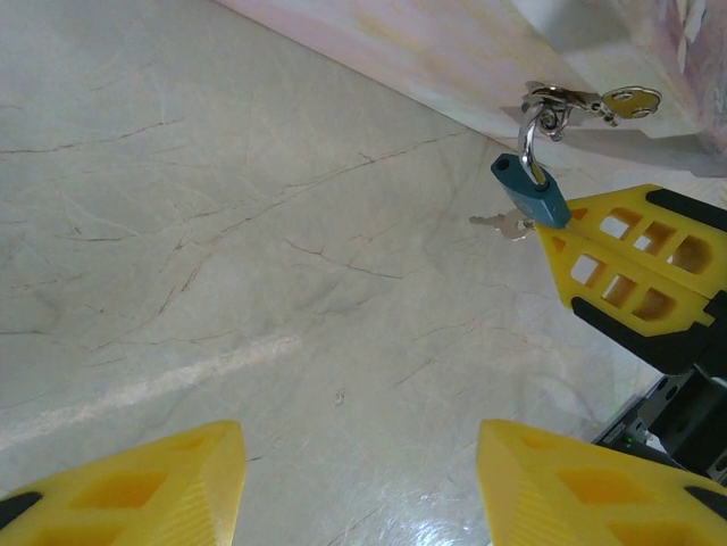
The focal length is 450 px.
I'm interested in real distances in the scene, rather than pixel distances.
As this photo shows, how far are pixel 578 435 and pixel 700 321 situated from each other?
11.15 inches

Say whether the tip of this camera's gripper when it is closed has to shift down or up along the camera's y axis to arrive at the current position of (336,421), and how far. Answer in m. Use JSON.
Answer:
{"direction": "down", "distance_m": 0.024}

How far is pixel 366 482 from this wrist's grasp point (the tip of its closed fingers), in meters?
0.124

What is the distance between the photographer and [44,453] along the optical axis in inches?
4.46

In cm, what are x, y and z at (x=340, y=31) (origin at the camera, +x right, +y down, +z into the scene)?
(-0.5, -6.6, 12.0)

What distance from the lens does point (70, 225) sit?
107 mm

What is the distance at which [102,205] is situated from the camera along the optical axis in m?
0.111

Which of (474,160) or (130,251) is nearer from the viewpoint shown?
(130,251)

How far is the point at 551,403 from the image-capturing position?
32.2 cm

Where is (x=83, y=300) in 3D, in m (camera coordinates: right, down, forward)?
(-0.069, 0.007, 0.112)

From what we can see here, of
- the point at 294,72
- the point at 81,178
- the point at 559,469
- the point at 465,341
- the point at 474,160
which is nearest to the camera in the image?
the point at 559,469

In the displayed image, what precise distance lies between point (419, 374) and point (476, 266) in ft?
0.200

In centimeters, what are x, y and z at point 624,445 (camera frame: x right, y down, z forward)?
(25.3, 16.2, 41.9)

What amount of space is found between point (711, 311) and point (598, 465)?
0.319ft

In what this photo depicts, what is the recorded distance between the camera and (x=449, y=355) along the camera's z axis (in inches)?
8.84

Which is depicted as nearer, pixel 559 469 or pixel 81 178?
pixel 559 469

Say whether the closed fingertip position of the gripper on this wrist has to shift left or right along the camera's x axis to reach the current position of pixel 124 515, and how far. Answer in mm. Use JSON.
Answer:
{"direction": "left", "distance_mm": 31}

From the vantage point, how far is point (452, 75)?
5.32 inches

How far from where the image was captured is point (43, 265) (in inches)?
4.14

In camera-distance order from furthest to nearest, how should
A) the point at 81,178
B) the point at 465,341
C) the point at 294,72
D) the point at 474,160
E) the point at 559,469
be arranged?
the point at 465,341 > the point at 474,160 > the point at 294,72 > the point at 81,178 > the point at 559,469

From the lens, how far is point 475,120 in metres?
0.180

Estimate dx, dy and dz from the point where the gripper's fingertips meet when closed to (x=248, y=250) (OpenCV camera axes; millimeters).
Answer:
(-35, -43, 47)

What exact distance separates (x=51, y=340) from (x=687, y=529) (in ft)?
0.426

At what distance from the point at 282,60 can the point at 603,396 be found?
40.0 centimetres

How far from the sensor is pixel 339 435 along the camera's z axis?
0.184 m

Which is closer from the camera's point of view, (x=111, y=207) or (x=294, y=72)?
(x=111, y=207)

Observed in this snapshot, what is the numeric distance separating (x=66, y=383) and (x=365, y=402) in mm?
113
